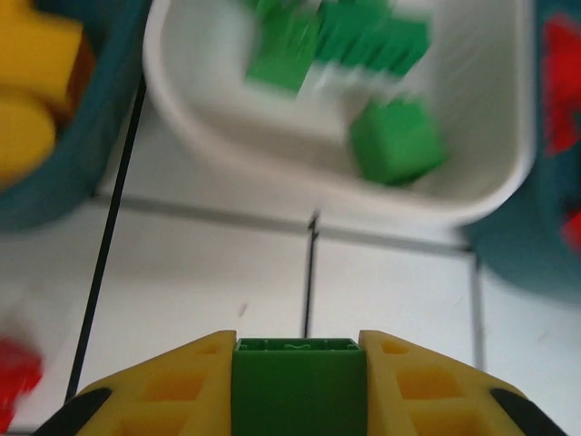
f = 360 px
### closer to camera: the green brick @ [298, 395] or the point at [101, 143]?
the green brick @ [298, 395]

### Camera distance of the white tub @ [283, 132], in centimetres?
20.0 cm

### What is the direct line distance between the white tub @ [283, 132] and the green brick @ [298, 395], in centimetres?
15.7 cm

